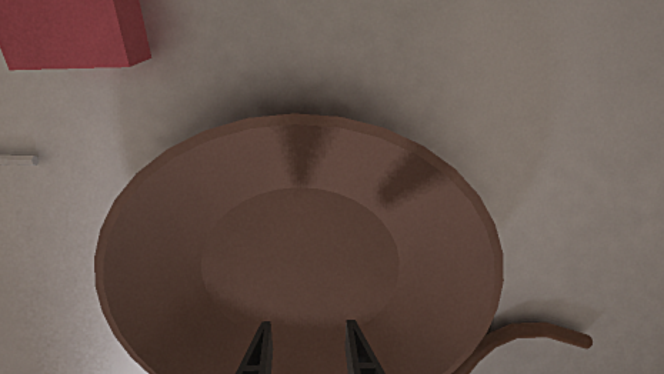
- Lateral offset direction of the spot at [580, 264] relative to the TCP: left or right? Format: JSON
- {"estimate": "right"}
- Estimate the sideways and vertical offset of the plate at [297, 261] from the gripper's line of sight. Give it in inches. Format: JSON Positive means right and down.
- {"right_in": -0.2, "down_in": -0.6}
- If I want the fingers aimed exactly at the spot at [640, 60], how do I shift them without going forward, in inches? Format: JSON Use signs: + is right and down.
- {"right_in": 4.1, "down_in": -3.6}
- How far left/right, up/down and in/out from the fingertips is the spot at [396, 16], in inches? Format: JSON Count right and down and forward as positive.
- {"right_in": 1.0, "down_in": -4.1, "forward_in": 1.1}
- What is the forward (approach-axis) distance from the jaw tips to the plate, in inches? Format: JSON
- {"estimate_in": 0.9}
